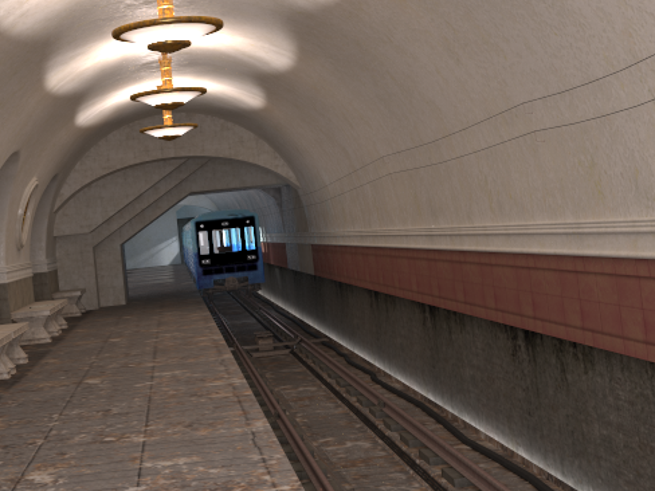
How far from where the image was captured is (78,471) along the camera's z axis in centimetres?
752

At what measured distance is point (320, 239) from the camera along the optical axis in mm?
24265

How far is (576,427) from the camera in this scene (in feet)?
33.1

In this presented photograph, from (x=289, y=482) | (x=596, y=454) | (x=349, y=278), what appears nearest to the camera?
(x=289, y=482)

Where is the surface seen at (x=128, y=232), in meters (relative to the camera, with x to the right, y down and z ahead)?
(-4.56, -0.28, 27.05)

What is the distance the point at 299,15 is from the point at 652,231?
5975 mm

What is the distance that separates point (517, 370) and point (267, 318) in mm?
20341

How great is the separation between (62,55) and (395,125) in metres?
4.01

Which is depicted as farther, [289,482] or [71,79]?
[71,79]

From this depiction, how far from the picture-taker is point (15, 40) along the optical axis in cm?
1152

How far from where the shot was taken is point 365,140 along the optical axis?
52.6 feet

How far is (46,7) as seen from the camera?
1113 cm

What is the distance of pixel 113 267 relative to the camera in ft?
88.6

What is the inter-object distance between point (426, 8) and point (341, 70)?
425 cm

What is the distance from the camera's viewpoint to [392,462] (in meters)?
12.7

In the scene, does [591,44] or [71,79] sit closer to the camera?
[591,44]

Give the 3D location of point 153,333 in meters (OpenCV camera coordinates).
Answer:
(-2.62, 1.33, 17.95)

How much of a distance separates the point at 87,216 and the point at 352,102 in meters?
11.7

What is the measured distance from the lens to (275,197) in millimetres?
31664

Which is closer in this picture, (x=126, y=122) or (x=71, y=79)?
(x=71, y=79)

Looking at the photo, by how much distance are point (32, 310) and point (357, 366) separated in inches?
209

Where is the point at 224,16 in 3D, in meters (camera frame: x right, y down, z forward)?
(-1.20, -2.69, 13.81)

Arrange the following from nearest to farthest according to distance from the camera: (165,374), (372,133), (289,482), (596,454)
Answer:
(289,482) < (596,454) < (165,374) < (372,133)
